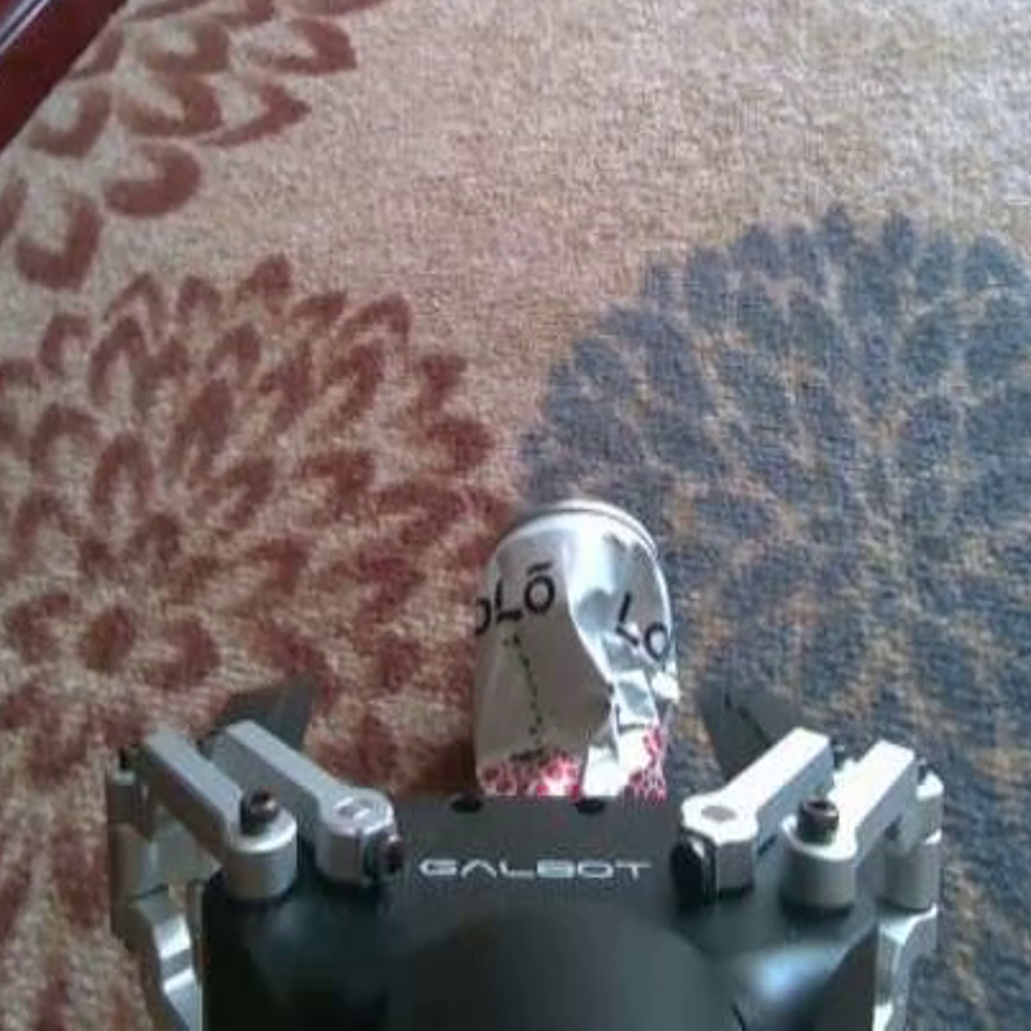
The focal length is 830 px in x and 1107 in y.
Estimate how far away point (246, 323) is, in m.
0.369
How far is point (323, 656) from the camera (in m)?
0.275
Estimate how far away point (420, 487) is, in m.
0.305
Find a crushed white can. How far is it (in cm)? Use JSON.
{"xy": [571, 661], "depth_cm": 20.7}
